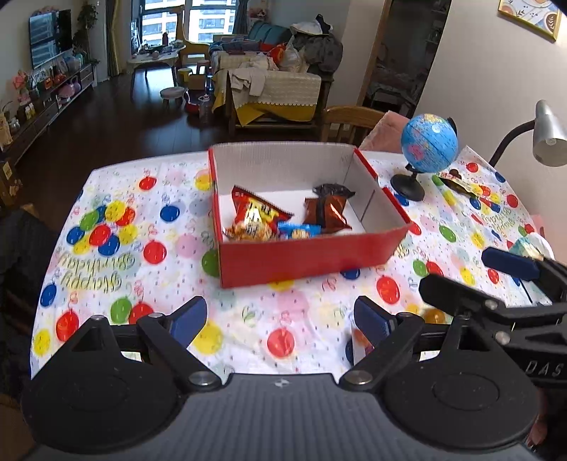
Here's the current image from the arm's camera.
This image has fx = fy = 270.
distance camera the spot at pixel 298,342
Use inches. 12.8 inches.
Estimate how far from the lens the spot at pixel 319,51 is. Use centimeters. 165.0 centimeters.
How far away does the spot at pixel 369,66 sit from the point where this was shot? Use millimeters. 1811 millimeters.
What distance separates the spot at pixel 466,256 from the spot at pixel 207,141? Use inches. 78.7 inches.
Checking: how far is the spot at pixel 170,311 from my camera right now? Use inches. 12.8 inches.
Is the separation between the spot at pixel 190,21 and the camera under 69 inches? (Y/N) N.
